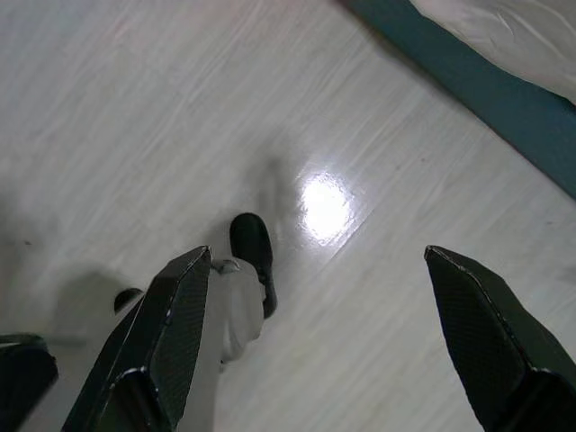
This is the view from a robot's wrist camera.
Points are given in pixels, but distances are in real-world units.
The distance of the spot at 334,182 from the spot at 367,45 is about 25 centimetres.
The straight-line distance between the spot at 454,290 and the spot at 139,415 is 8 centimetres.
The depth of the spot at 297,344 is 67 centimetres.
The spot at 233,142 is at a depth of 65 centimetres.
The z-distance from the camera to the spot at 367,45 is 63 centimetres.
